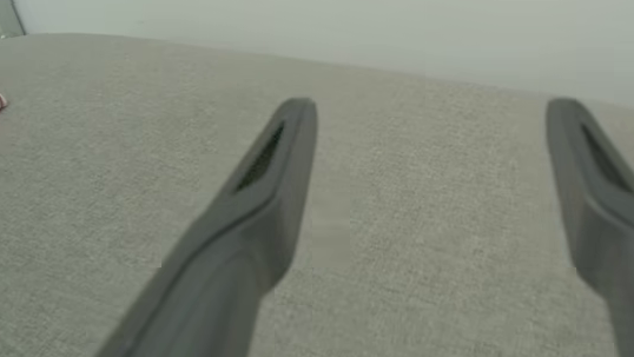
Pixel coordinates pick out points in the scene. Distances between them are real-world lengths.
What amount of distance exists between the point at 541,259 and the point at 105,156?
0.956 feet

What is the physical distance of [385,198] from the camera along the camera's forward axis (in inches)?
13.31

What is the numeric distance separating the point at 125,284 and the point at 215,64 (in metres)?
0.277

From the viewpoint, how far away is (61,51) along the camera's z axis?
621 mm

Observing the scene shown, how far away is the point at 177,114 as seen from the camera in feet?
1.507

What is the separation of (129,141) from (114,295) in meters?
0.147

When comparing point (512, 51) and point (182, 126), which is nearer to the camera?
point (182, 126)

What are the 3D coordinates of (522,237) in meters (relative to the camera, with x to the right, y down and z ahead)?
(0.107, 0.031, 0.296)

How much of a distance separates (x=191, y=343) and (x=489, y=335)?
21.0 centimetres

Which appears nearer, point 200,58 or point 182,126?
point 182,126

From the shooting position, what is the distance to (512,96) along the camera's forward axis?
1.434 ft

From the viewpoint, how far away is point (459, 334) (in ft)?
0.848

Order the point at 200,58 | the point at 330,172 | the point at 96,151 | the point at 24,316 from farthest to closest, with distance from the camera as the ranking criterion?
1. the point at 200,58
2. the point at 96,151
3. the point at 330,172
4. the point at 24,316

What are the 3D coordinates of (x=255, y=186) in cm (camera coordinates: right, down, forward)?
(-0.9, 0.1, 9.0)

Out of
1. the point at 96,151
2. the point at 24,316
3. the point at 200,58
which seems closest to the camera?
the point at 24,316

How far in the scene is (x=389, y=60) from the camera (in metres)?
0.687

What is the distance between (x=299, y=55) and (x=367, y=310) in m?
0.529

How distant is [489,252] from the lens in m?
0.292

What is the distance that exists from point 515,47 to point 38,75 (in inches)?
18.47

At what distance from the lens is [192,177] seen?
0.384m

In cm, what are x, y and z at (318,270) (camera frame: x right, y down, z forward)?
(0.2, 4.5, 30.3)

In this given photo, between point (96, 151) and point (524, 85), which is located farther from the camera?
point (524, 85)

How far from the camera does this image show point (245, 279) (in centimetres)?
8.2
